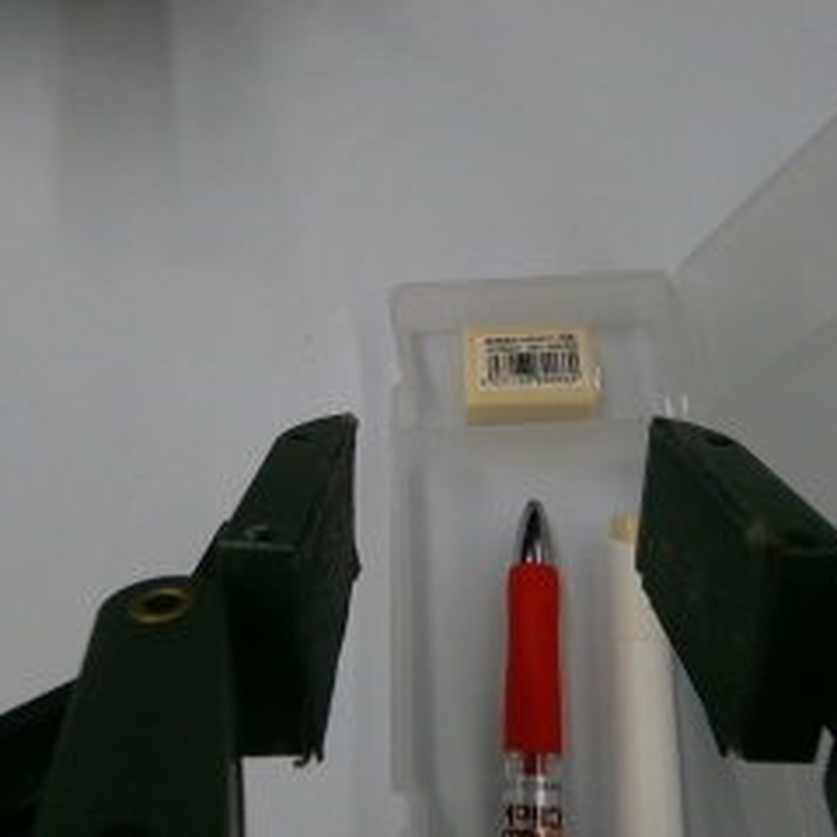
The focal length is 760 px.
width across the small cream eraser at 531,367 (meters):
0.032
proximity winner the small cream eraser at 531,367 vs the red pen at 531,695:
red pen
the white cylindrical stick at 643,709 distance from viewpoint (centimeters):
14.9
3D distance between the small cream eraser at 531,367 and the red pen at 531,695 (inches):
3.0
